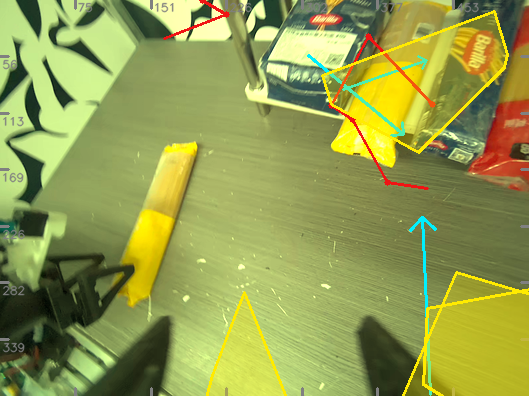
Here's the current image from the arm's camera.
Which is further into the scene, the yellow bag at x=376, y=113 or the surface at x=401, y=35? surface at x=401, y=35
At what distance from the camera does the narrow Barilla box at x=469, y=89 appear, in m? 0.270
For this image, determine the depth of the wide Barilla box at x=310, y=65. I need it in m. 0.319
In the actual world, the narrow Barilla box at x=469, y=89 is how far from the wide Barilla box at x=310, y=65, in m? 0.199
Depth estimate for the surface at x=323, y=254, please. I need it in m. 0.344
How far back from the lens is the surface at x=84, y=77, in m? 0.674
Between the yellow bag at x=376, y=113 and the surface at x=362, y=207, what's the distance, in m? 0.134
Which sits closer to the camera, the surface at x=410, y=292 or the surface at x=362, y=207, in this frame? surface at x=410, y=292
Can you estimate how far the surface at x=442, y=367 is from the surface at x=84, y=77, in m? 1.007
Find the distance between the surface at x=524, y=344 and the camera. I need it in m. 0.250
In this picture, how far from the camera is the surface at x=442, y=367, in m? 0.260
